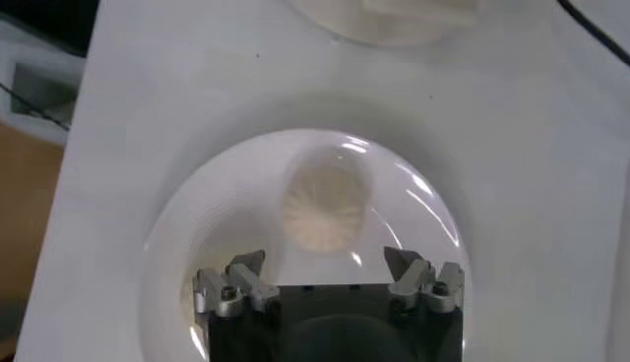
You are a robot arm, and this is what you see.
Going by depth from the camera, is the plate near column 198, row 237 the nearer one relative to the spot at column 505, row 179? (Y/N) Y
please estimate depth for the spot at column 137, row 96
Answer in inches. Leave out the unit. 12.5
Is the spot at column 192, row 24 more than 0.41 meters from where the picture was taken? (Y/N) N
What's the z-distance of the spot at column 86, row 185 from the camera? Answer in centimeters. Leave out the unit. 31.0
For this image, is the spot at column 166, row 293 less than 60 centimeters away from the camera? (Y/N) Y
